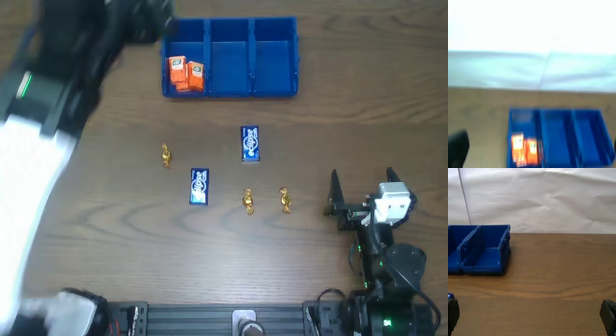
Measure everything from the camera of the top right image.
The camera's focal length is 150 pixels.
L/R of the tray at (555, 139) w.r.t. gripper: right
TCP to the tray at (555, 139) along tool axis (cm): 28.9
